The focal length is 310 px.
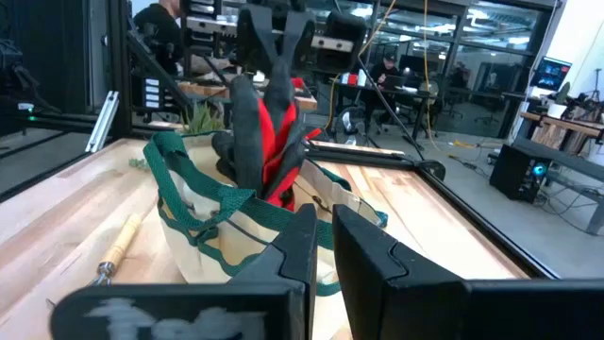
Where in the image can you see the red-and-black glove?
(269,142)

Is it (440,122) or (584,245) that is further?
(440,122)

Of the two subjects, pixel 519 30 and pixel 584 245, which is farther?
pixel 519 30

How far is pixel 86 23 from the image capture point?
317.4cm

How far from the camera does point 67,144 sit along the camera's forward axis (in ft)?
2.19

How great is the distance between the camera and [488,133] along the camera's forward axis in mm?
4710

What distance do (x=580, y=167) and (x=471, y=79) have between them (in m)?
2.20

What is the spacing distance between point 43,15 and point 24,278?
139.80 inches

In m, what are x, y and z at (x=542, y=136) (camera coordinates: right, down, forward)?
(2.651, -0.345, 3.345)

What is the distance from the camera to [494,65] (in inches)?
174.67

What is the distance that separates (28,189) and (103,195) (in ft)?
0.34

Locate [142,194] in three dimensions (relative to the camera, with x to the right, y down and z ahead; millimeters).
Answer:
(-252, 41, 488)

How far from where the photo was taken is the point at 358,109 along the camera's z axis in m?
3.84

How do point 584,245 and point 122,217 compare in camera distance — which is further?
point 584,245

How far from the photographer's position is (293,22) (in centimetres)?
28.8

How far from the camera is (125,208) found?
0.44 m

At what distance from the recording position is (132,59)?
27.44 inches

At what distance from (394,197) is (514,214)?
2745 mm
